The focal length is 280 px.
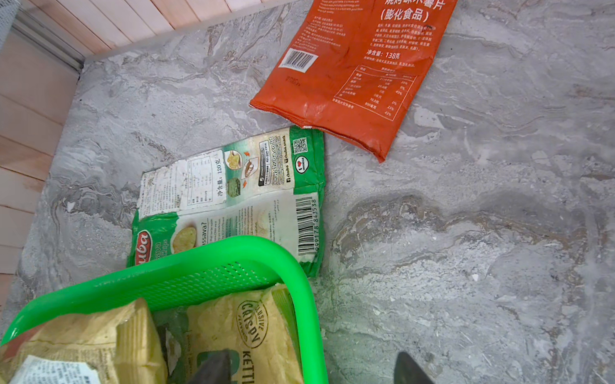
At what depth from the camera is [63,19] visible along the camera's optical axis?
0.590 meters

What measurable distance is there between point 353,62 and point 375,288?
258 millimetres

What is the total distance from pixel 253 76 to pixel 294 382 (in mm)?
383

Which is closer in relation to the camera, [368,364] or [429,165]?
[368,364]

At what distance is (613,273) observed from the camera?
0.719ft

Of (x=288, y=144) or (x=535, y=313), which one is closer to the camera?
(x=535, y=313)

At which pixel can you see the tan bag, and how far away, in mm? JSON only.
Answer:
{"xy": [257, 371], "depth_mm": 252}

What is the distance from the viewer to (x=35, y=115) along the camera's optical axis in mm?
587

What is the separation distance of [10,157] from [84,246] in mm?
271

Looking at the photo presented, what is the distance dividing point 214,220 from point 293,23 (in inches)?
11.78

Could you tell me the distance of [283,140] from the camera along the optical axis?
0.370 metres

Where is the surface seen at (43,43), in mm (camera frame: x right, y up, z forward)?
(-545, 285, 599)

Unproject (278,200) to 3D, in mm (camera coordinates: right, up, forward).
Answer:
(-35, -11, 341)

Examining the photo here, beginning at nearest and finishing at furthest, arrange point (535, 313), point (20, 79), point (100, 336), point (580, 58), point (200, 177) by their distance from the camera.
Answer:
1. point (100, 336)
2. point (535, 313)
3. point (580, 58)
4. point (200, 177)
5. point (20, 79)

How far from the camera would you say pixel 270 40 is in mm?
445

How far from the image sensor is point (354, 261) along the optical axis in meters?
0.295

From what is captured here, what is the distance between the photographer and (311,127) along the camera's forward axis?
34.7 cm

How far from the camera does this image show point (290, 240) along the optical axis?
0.314 m
